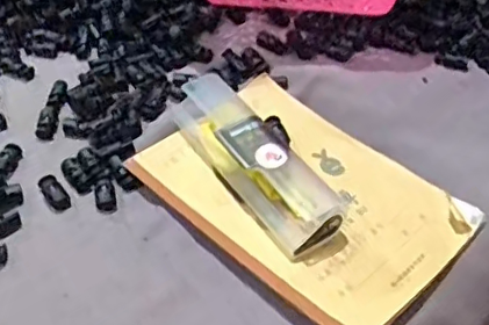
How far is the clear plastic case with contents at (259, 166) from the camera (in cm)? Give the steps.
Edge pixels: (188, 81), (326, 241)
Real size ≈ 14.6 cm
Apparent size = √((326 − 188)² + (241 − 81)²) = 211 px
Focal length ≈ 660 px
Distance = focal length × real size ÷ apparent size = 660 × 14.6 ÷ 211 = 45.7 cm
